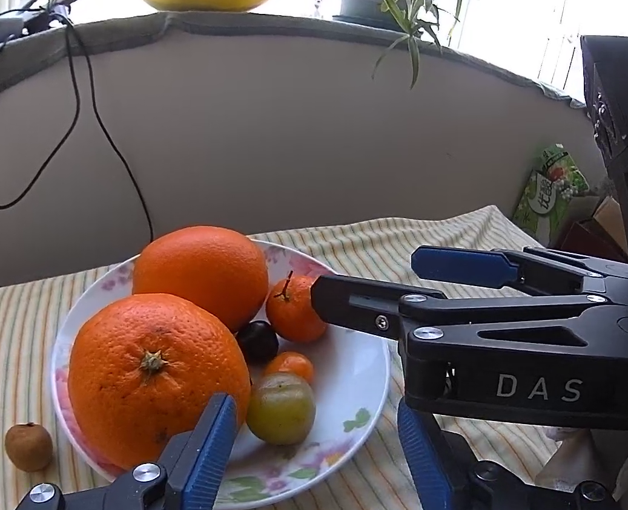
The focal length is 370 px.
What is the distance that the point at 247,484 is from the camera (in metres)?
0.123

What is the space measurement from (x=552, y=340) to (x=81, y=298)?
8.69 inches

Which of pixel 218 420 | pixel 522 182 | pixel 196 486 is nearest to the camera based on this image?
pixel 196 486

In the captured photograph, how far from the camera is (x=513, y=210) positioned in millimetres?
761

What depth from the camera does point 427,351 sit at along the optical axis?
7.6 cm

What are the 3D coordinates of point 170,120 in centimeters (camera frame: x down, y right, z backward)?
(-16.0, -16.5, -39.2)

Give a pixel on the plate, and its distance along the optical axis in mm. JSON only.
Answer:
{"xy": [360, 386], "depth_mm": 173}

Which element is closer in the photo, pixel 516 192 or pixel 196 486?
pixel 196 486

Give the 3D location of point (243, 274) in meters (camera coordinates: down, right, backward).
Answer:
(0.010, -0.036, -0.189)

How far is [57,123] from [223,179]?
0.743 ft

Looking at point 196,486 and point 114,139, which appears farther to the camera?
point 114,139

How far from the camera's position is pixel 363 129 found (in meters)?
0.505

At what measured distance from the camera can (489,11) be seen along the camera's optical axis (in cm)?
119.5

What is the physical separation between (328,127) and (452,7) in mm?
1156

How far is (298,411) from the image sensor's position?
144 mm

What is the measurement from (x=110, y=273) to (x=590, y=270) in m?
0.252

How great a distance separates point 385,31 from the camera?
0.428 m

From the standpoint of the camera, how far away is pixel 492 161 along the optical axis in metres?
0.645
